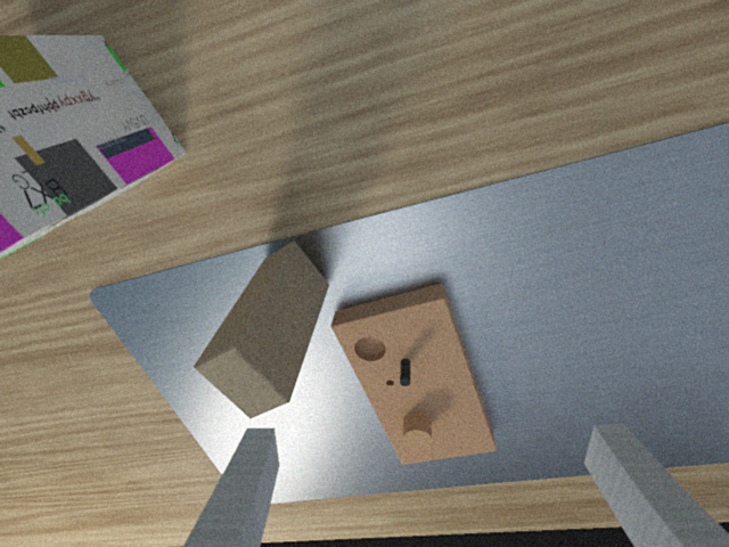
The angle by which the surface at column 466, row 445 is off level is 0°.
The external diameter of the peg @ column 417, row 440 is 0.020 m.
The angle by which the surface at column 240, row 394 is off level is 0°.
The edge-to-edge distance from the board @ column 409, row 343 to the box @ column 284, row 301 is 0.019 m.
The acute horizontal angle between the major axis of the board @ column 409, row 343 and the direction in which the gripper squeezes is 70°.
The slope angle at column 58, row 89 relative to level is 90°.
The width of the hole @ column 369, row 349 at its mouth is 0.021 m.
